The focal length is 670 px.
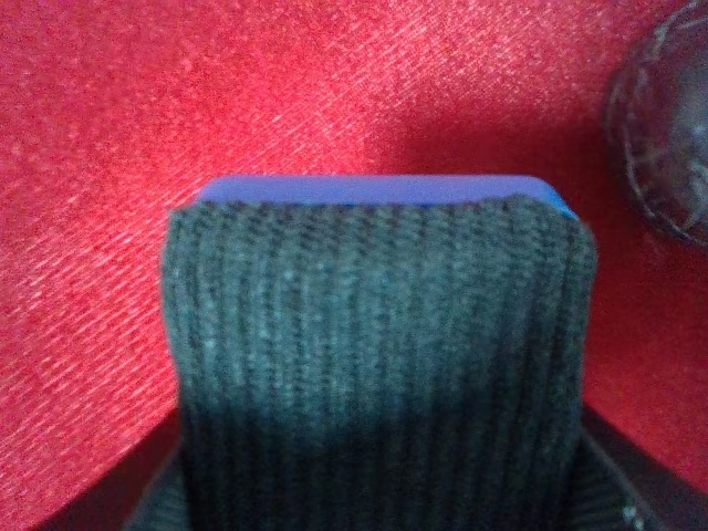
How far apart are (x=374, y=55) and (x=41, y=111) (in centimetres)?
8.2

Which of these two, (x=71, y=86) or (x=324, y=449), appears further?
(x=71, y=86)

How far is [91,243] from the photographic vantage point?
171 mm

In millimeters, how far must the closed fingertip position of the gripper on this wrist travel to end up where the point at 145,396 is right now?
85

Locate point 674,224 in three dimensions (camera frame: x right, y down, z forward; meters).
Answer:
(0.071, -0.010, 0.153)

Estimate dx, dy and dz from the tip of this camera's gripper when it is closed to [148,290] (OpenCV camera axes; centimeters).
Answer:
(-5.8, -2.5, 5.2)

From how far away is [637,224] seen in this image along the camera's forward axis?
18.7 centimetres

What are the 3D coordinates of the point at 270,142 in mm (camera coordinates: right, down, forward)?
(-23, -32, 170)

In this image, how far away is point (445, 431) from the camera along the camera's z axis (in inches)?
3.37

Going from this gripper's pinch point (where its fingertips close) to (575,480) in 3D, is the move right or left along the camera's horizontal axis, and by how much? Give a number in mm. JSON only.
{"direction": "right", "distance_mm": 28}

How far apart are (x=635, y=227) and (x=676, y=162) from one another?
0.047 meters

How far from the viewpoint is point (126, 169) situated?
168 millimetres

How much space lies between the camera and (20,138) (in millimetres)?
163

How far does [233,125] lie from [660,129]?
0.323 ft

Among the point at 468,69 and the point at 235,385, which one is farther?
the point at 468,69

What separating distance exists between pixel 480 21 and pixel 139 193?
0.096m

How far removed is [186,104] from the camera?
166 millimetres

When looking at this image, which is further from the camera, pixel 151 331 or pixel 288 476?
pixel 151 331

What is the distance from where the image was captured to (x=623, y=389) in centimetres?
19.9

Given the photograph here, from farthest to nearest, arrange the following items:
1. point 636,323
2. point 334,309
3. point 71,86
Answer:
1. point 636,323
2. point 71,86
3. point 334,309

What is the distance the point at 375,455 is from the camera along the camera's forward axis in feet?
0.284

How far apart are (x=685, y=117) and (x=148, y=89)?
0.121 m

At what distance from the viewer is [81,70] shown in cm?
16.1

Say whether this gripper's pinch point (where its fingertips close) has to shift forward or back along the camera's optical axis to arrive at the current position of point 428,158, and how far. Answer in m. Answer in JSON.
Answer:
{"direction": "forward", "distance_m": 0.053}

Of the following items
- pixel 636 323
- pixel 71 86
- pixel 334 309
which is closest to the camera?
pixel 334 309

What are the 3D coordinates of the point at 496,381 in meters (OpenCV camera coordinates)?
(0.017, 0.014, 0.084)
